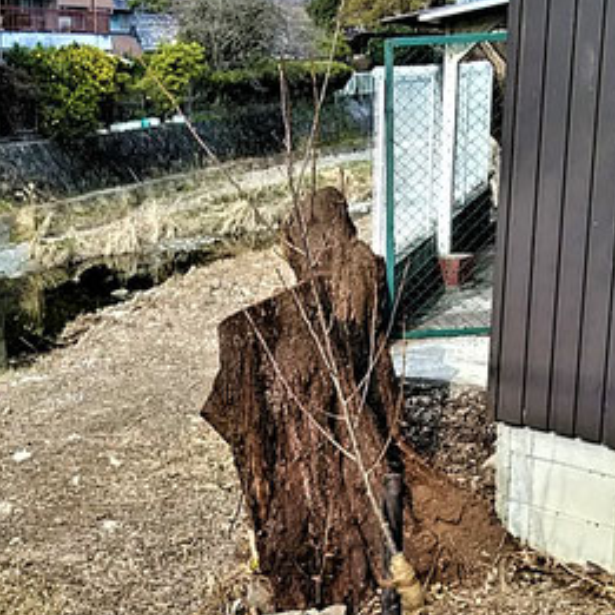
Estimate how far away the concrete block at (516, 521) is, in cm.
508.2
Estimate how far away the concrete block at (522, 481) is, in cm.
502.3
